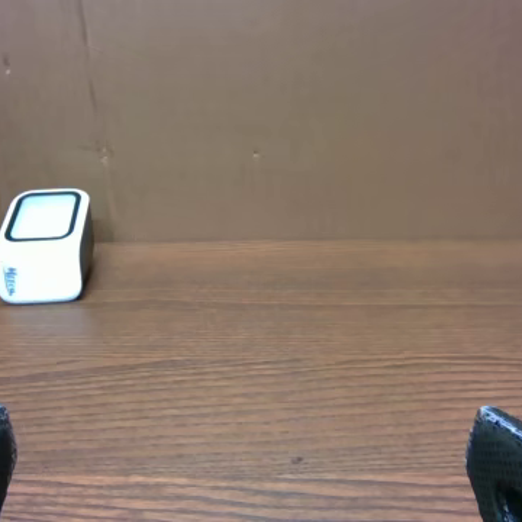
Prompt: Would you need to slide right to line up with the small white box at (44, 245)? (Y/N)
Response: N

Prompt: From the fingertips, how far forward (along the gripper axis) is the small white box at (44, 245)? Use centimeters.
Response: 37.3

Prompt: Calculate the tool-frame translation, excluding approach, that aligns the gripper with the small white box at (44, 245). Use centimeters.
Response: left by 20.3, down by 11.7

